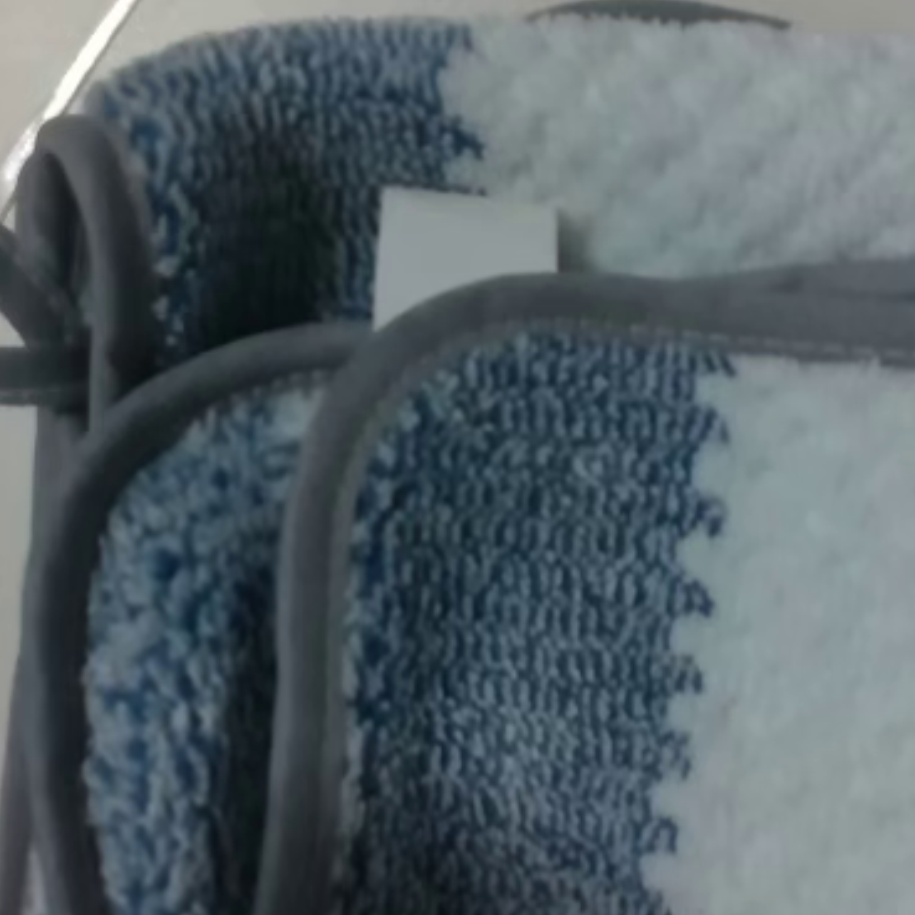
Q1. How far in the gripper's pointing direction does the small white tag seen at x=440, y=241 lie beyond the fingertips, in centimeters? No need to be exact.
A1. Roughly 8 centimeters.

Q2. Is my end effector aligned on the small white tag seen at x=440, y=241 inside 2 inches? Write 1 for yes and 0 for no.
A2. 1

